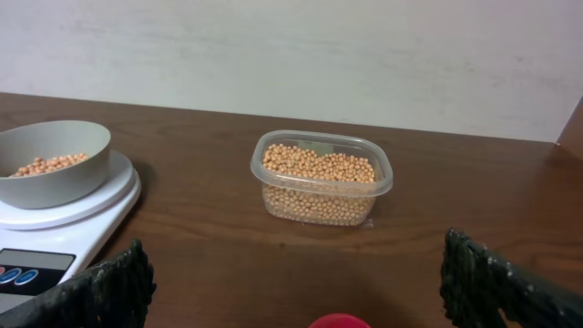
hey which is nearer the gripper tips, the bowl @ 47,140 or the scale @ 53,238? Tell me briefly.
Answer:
closer: the scale
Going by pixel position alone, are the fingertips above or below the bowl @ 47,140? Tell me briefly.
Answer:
In the picture, the fingertips are below the bowl @ 47,140.
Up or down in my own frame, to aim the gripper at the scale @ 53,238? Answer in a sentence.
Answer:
Shift down.
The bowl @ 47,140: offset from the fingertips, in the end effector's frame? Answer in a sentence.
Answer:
Move the gripper 0.278 m left, 0.046 m down and 0.242 m forward.
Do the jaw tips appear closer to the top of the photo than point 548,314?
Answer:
Yes.
